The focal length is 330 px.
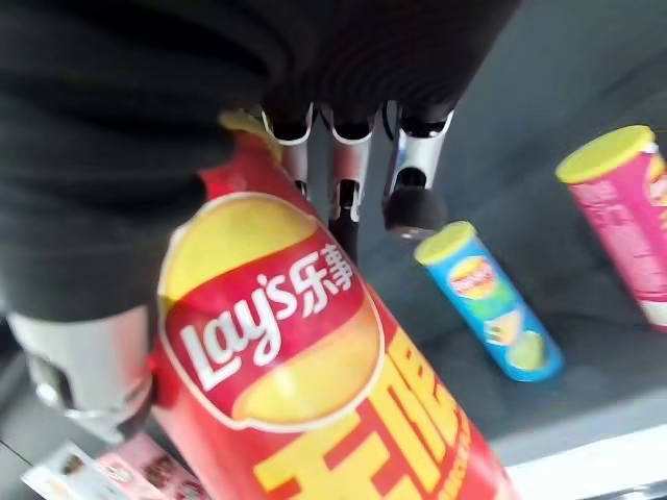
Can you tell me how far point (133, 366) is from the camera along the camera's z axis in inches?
2.63

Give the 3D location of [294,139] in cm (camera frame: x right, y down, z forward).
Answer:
(-0.8, -4.4, 11.4)

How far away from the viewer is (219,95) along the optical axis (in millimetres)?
48

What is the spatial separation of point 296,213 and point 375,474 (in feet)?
0.213

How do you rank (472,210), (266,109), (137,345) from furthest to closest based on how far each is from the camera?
(472,210)
(266,109)
(137,345)

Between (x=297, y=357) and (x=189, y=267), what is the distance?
3.2 centimetres

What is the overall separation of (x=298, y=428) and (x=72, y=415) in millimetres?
45

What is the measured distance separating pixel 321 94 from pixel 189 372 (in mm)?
71

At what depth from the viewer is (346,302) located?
0.273 ft

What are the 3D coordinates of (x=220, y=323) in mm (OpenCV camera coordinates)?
(-22, 13, 73)

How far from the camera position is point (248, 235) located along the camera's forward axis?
0.258ft

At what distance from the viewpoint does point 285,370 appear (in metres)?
0.073

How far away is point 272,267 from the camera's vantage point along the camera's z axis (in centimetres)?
7.8

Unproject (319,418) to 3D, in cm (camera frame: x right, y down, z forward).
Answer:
(0.0, 3.3, 7.2)

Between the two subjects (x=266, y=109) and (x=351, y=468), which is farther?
(x=266, y=109)

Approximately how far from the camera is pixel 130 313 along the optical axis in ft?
0.197

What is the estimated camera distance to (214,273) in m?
0.075

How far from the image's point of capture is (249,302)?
2.93 inches

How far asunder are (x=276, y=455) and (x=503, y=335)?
270 millimetres

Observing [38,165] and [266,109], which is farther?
[266,109]

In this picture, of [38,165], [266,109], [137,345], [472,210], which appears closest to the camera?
[38,165]

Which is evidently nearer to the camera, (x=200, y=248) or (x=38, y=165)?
(x=38, y=165)

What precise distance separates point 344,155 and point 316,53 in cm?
6.9
